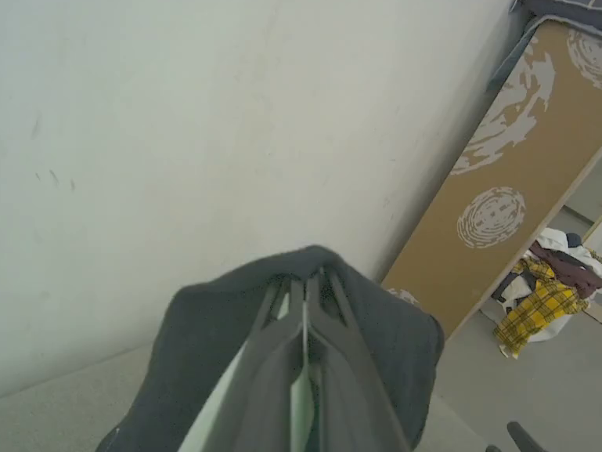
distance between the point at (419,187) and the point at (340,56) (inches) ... 20.8
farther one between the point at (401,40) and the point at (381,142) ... point at (381,142)
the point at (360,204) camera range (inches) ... 32.0
